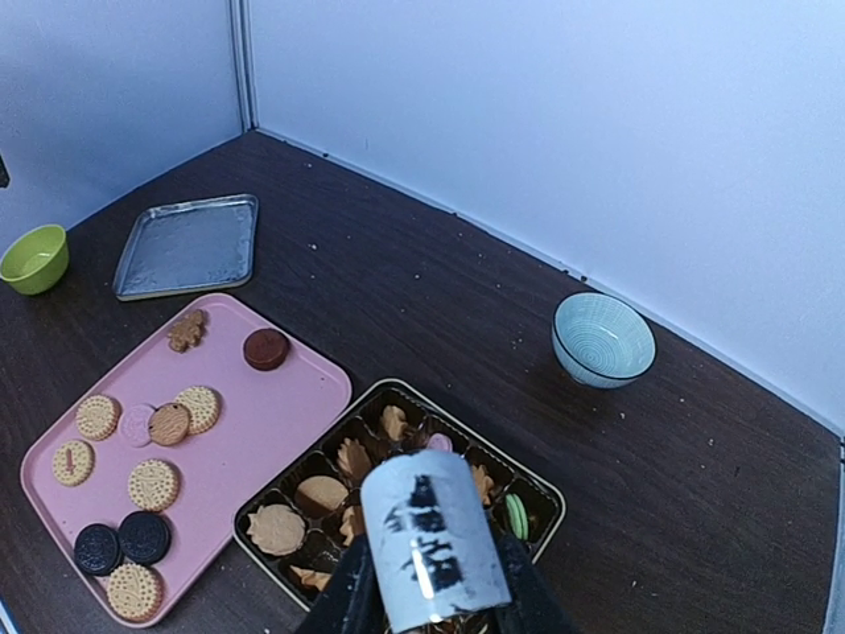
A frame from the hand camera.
Counting pixel columns from the left edge, does the dark red cookie seen at (266, 346) come after the middle column?
no
If the camera were centred on the dark red cookie seen at (266, 346) and should pan to centre the tan cookie seen at (74, 456), which pan direction would be an error, right or left?
right
Assuming grippers parked at each side edge of the image and the closer one picks things up, will the left gripper pick up the tan cookie seen at (74, 456)?
yes
